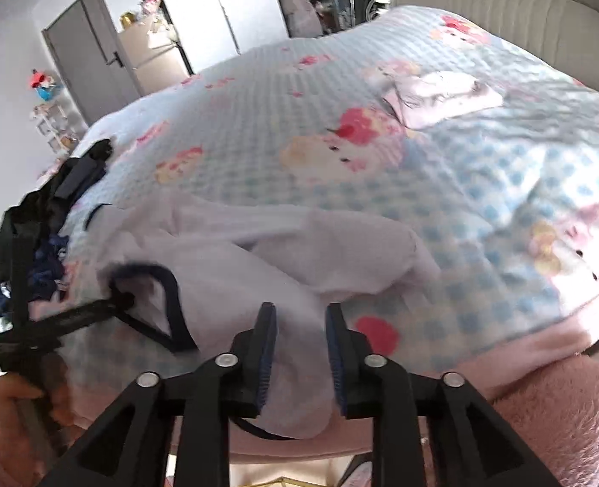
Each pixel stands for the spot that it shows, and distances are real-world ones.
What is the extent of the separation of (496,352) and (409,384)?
14.0 cm

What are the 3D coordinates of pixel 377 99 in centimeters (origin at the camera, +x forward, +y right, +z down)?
(44.1, 15.1, -27.9)

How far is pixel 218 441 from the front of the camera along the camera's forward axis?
0.045m

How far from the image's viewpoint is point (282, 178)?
33.5 centimetres

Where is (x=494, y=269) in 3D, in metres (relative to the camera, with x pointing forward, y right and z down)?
(0.178, 0.165, 0.022)

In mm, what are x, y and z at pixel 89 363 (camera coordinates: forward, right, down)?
(210, -245, 140)

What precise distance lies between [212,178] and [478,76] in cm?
56.1

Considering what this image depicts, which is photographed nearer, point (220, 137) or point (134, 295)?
point (134, 295)

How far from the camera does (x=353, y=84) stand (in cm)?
51.0

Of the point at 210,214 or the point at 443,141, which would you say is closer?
the point at 210,214

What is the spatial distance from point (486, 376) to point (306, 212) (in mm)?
188

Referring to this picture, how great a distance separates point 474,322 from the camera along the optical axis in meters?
0.158

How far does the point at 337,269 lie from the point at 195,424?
14.7 cm

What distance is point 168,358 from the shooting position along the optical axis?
0.671 ft

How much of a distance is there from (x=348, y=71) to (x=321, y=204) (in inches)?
20.18

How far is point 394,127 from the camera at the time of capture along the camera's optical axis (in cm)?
35.1

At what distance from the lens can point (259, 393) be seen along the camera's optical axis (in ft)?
0.227

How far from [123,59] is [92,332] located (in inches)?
108.13

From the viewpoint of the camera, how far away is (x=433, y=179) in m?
0.262

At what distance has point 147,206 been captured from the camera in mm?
281

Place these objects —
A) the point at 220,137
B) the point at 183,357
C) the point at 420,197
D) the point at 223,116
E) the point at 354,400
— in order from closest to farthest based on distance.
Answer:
the point at 354,400 < the point at 183,357 < the point at 420,197 < the point at 220,137 < the point at 223,116

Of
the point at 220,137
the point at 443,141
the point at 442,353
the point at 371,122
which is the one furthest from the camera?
the point at 220,137

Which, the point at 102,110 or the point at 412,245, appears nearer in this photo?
the point at 412,245
